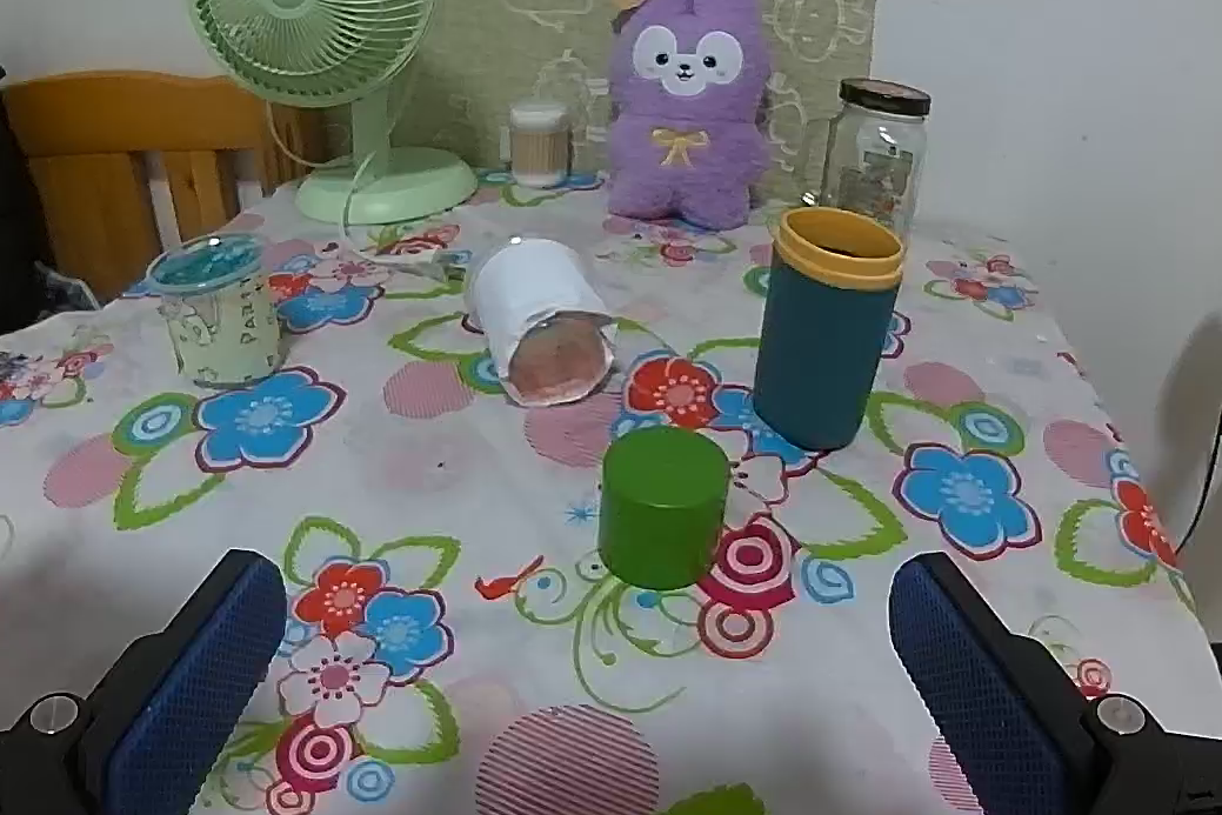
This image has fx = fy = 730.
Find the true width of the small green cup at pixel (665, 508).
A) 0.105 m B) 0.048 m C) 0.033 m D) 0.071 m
B
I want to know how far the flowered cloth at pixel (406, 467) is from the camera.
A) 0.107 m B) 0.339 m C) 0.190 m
B
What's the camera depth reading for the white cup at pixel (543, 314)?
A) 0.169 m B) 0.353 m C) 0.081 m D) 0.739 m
B
